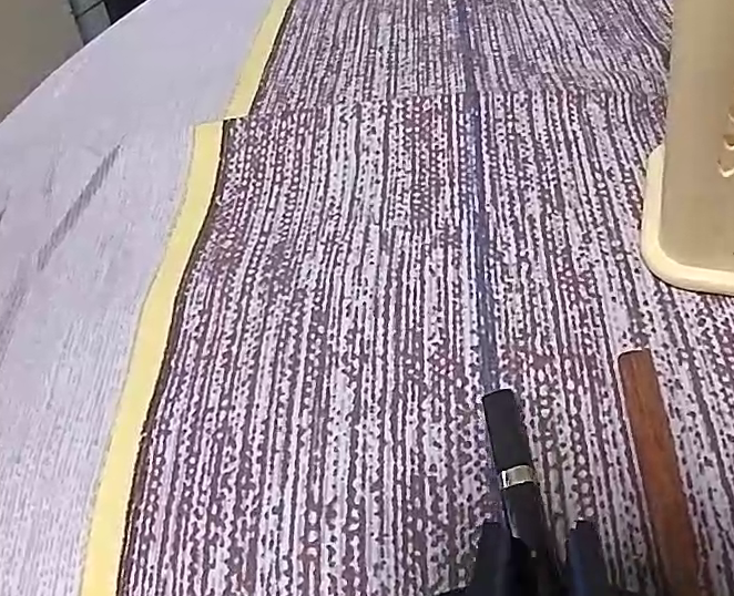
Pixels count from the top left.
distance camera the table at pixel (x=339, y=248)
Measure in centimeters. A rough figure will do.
19 cm
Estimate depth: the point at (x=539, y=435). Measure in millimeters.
137 mm
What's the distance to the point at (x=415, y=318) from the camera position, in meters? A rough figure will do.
0.17 m
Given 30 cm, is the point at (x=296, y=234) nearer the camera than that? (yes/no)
Yes
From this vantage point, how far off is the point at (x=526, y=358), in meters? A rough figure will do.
0.15 m
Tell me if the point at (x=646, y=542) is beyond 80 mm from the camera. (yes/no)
Yes
